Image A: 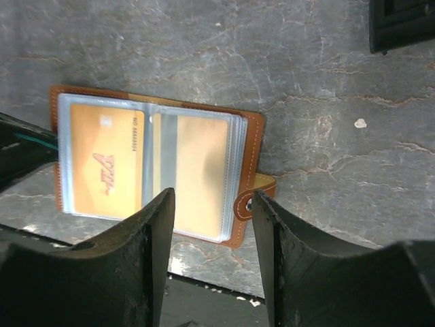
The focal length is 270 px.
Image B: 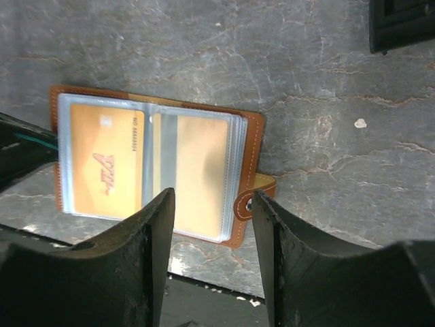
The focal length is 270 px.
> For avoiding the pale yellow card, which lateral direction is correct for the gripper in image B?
right
